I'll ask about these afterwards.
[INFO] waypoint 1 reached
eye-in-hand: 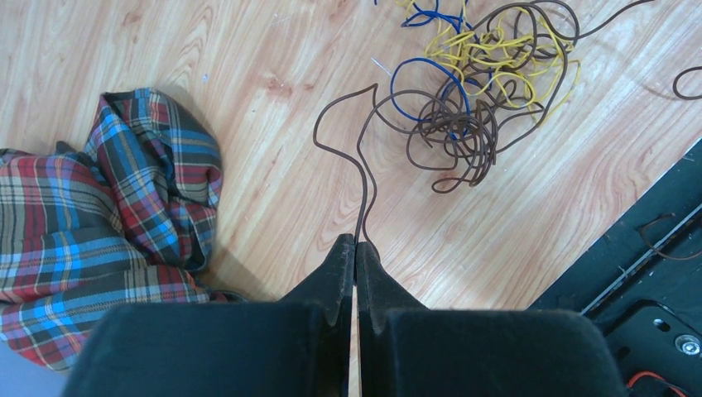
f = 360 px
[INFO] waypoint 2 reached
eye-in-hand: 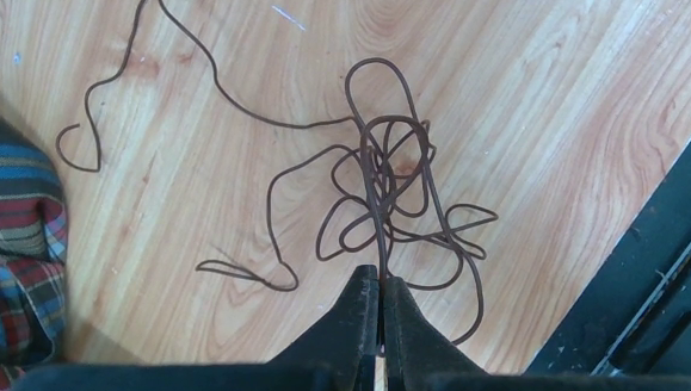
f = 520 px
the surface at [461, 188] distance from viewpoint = 10.8in
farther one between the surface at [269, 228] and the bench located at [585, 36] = the surface at [269, 228]
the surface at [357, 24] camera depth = 10.9in
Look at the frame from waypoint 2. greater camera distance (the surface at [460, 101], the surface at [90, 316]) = the surface at [90, 316]
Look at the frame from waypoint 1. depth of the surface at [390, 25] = 11.1in
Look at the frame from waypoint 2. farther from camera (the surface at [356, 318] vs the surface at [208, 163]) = the surface at [208, 163]
